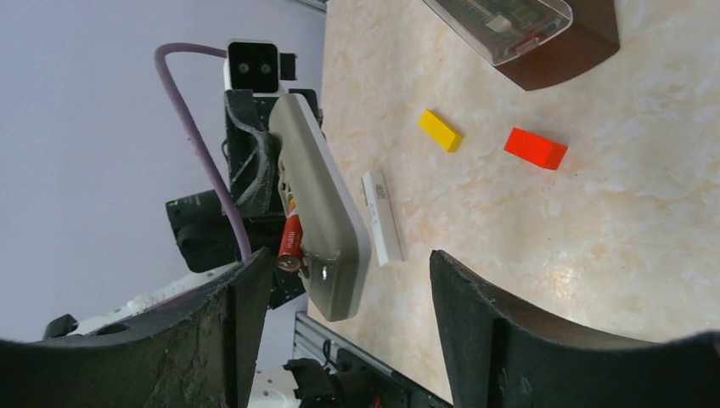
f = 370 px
**Question:** Someone ordered these by distance from the lens, farthest first: the yellow block seen at [441, 132], then the red battery seen at [291, 252]. Is that correct or wrong?
**Answer:** correct

**Question:** Suppose the red battery seen at [291, 252] was accidentally set down in the little red block seen at [538, 150]'s spot. To return it, should it go right or left in this view?
**Answer:** left

**Question:** A tight bounding box around the little red block seen at [538, 150] must grow to also include the red battery seen at [291, 252]. Which side edge has to be pushed outward, the right or left one?
**Answer:** left

